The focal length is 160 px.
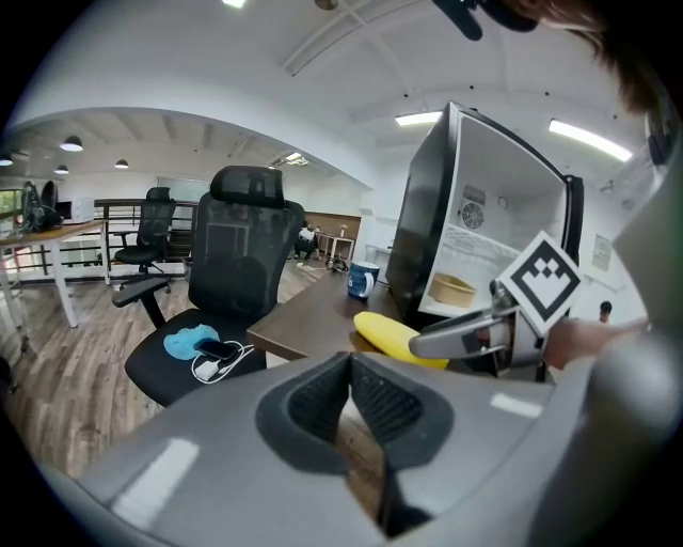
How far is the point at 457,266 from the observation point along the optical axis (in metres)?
0.47

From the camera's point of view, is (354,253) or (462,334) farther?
(354,253)

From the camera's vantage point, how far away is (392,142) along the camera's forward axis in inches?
113.17

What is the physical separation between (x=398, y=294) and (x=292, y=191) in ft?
16.90

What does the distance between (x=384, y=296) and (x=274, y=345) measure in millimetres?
350

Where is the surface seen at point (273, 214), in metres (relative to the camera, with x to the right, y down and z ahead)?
(-0.306, -0.249, 0.623)

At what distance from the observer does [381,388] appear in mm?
73

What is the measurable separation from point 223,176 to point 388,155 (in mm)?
3966

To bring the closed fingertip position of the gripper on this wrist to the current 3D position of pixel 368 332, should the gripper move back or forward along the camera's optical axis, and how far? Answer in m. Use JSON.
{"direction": "forward", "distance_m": 0.134}

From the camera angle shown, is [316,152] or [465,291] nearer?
[465,291]

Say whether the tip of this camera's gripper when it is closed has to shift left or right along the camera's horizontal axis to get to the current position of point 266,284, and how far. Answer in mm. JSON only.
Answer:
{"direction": "left", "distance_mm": 353}

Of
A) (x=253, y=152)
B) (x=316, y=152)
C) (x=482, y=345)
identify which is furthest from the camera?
(x=253, y=152)

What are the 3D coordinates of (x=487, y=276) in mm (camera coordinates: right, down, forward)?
(495, 11, 459)

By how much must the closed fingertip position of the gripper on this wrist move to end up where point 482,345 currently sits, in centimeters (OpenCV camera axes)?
(12.5, 1.7, 1.1)

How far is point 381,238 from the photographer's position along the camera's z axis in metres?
3.56

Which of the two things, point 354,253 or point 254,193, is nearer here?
point 254,193

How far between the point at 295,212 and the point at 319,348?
0.60m

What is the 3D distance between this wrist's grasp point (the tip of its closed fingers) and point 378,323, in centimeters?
14.8

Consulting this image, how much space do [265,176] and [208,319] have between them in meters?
0.68

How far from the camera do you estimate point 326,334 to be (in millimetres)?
251

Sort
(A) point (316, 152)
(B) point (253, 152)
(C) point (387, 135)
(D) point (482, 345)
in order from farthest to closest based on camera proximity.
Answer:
1. (B) point (253, 152)
2. (C) point (387, 135)
3. (A) point (316, 152)
4. (D) point (482, 345)

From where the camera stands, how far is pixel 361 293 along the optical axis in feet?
1.30

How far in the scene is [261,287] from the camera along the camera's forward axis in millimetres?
648

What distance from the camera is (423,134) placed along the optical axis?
2352 millimetres

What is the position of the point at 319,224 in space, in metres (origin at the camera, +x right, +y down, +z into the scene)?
(-0.772, -1.403, 4.518)

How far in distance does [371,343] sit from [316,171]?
510.4cm

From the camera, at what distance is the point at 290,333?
234mm
